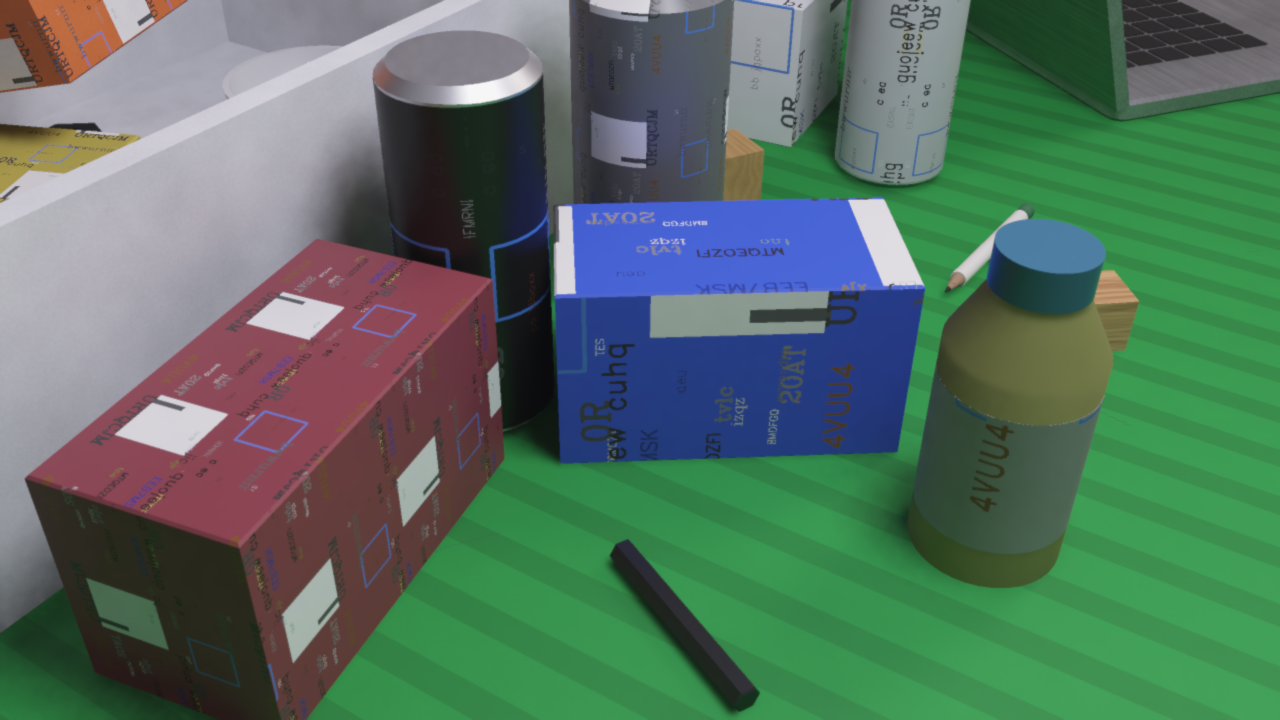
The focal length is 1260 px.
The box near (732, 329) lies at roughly 41.0 cm from the camera.
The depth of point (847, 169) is 61.2 cm.
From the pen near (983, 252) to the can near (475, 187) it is 25.5 cm.
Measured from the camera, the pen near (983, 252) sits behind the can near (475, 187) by 15.7 cm.
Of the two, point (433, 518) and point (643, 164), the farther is point (643, 164).
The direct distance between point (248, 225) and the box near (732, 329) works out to 16.1 cm.
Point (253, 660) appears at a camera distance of 32.4 cm.
